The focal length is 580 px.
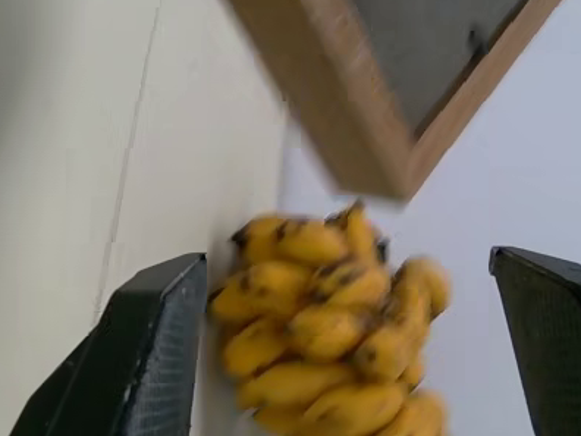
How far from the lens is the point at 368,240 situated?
1.475 ft

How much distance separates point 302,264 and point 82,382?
0.338m

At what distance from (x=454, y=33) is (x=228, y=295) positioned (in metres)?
0.278

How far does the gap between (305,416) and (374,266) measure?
117 mm

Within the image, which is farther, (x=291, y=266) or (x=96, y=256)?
(x=291, y=266)

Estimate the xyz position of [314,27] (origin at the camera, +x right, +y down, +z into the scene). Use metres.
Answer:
(0.005, -0.036, 0.110)

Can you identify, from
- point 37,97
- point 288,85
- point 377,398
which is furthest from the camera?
point 377,398

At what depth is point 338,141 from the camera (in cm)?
13.4

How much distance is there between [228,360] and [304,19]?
31.9 centimetres

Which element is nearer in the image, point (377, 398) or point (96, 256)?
point (96, 256)

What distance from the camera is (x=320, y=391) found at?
0.389 meters

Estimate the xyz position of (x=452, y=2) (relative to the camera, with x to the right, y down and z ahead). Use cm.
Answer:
(4.3, -5.7, 15.2)

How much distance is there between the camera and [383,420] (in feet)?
1.255

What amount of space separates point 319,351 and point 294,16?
299 mm

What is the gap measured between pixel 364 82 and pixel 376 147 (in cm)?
1.4

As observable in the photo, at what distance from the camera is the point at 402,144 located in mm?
134

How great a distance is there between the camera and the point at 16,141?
218 mm

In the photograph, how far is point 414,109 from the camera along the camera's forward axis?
13.9 cm

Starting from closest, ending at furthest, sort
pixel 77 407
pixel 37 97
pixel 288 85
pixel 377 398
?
pixel 77 407
pixel 288 85
pixel 37 97
pixel 377 398

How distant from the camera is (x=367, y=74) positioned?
4.86 inches

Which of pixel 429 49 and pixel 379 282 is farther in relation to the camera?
pixel 379 282

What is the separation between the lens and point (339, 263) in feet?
1.328

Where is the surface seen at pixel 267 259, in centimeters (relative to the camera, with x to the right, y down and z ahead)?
(-1.6, 2.9, 40.5)
